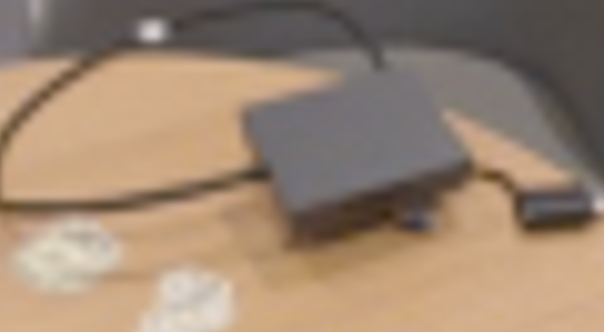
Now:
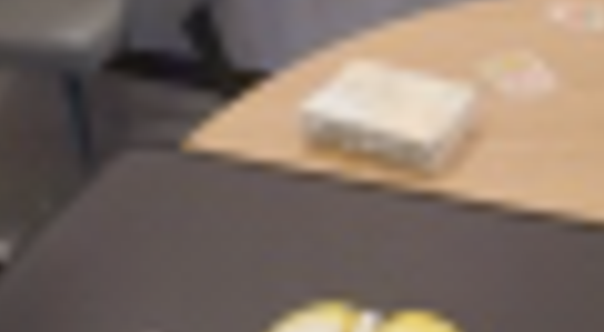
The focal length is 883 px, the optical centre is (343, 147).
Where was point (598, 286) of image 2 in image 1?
out of view
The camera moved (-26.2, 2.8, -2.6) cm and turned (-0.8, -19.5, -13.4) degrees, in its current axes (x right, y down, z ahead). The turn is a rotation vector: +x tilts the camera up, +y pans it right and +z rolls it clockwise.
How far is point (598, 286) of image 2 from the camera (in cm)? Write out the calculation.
In image 1: out of view, so can't triangulate
Depth ≈ 29.9 cm
